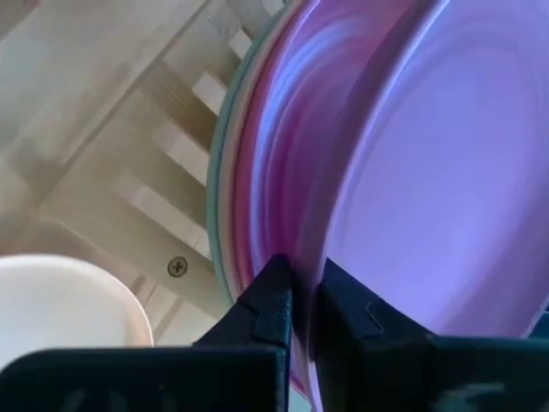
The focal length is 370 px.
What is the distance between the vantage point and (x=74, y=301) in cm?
28.6

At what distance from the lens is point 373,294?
7.9 cm

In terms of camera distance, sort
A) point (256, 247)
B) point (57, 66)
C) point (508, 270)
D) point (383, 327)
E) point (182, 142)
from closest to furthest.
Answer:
1. point (383, 327)
2. point (256, 247)
3. point (182, 142)
4. point (508, 270)
5. point (57, 66)

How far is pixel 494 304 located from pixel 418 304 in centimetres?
5.1

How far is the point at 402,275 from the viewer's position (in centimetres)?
14.9

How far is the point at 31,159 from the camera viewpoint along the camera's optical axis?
0.259 meters

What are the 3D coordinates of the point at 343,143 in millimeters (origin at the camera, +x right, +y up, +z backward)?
(15, 14, -84)

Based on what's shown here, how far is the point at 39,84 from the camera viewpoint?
257 millimetres

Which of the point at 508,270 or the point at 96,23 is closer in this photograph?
the point at 508,270

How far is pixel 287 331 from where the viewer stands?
2.51 inches

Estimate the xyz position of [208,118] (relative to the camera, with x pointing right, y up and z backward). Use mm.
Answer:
(-28, 37, -156)

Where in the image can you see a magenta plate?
[262,212]

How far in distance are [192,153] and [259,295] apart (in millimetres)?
92

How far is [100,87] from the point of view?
0.921ft

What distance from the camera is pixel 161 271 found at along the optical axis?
5.95 inches

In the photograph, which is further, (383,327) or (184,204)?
(184,204)

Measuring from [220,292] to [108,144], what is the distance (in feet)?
0.261
